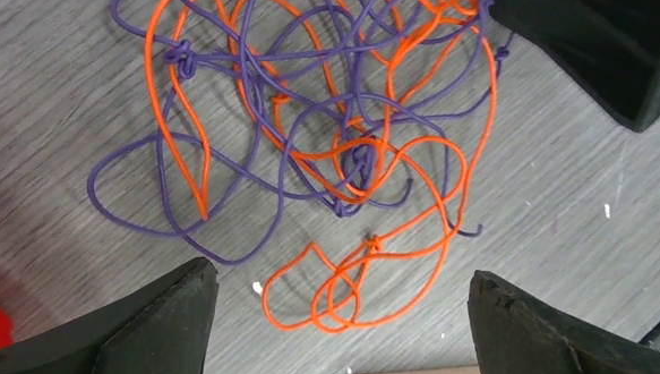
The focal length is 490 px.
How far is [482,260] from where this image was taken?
0.762 ft

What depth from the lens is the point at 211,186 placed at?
18.4 centimetres

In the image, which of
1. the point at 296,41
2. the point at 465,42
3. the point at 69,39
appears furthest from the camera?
the point at 465,42

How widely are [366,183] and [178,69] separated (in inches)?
3.24

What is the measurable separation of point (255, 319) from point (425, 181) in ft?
0.304

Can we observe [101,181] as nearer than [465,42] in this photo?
Yes

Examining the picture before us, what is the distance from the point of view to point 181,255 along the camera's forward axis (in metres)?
0.186

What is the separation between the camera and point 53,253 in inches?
6.74

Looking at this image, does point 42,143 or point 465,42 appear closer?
point 42,143

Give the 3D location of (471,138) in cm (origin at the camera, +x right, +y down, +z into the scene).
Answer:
(6.3, -2.1, 21.6)

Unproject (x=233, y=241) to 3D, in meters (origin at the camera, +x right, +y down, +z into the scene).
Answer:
(-0.037, 0.022, 0.191)

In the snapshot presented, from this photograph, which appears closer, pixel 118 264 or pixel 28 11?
pixel 28 11

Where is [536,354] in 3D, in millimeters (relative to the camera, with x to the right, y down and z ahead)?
(40, 32, 91)

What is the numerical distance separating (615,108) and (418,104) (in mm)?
74

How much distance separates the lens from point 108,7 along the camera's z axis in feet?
0.532

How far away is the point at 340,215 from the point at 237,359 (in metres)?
0.074

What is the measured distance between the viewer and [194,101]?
176 millimetres

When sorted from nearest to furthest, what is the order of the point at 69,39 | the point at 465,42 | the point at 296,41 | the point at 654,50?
the point at 654,50
the point at 69,39
the point at 296,41
the point at 465,42

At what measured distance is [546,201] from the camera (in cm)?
23.7

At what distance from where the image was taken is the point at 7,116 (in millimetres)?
159

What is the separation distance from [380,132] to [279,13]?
5.9 centimetres

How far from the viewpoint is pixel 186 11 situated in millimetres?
168

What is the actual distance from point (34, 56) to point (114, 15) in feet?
0.091
